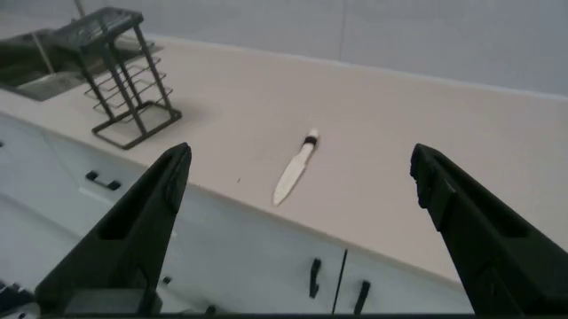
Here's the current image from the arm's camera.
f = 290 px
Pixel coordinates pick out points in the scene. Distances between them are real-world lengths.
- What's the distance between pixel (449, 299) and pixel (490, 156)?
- 0.257 metres
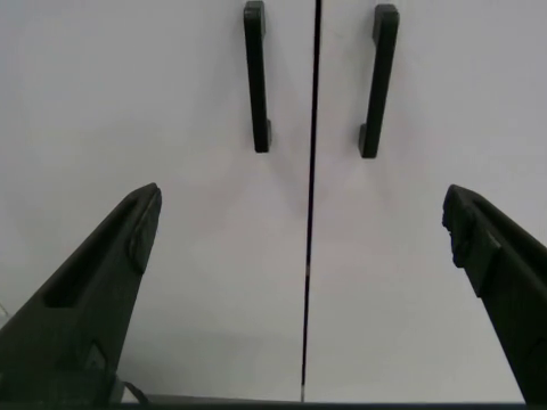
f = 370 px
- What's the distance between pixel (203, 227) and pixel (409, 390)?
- 0.406 metres
